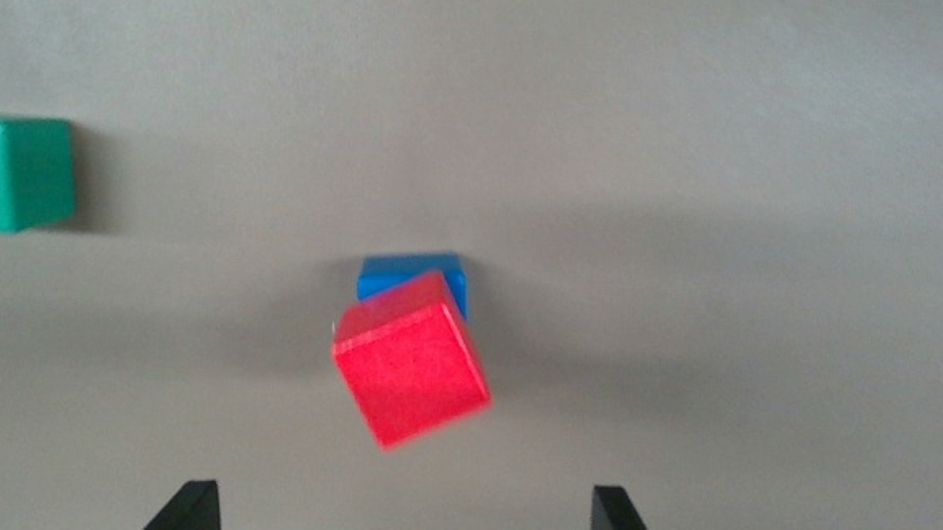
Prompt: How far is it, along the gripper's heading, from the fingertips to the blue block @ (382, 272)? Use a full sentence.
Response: In the pointing direction, the distance still to close between the jaws and the blue block @ (382, 272) is 14.3 cm.

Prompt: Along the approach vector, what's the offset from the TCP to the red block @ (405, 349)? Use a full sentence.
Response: For the fingertips to be even with the red block @ (405, 349), the arm must advance 9.3 cm.

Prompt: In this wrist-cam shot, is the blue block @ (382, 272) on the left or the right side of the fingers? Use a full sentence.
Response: Horizontally, the blue block @ (382, 272) is offset from the gripper to the left.

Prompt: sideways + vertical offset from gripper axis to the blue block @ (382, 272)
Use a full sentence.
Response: To center the blue block @ (382, 272) on the tool axis, the gripper moves 2.2 cm left and 4.3 cm up.

